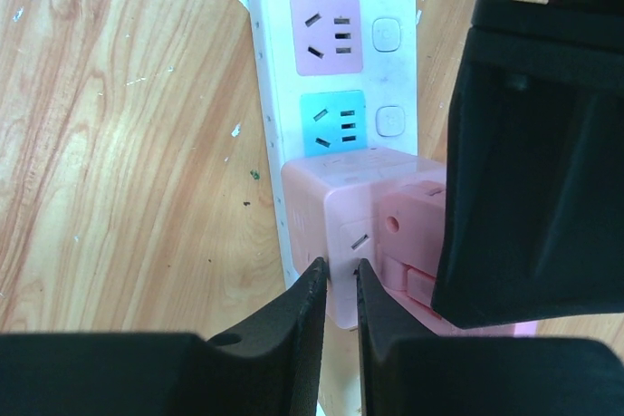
Question: How far does the socket @ x=324, y=18 lie from the point of view of this shot? Answer in centimetres. Roughly is fine. Don't use digits.
Answer: eighteen centimetres

Question: I need to line up with the socket @ x=324, y=18. How far sideways? Answer in centimetres. Roughly is fine. Don't use digits.
Answer: left one centimetre

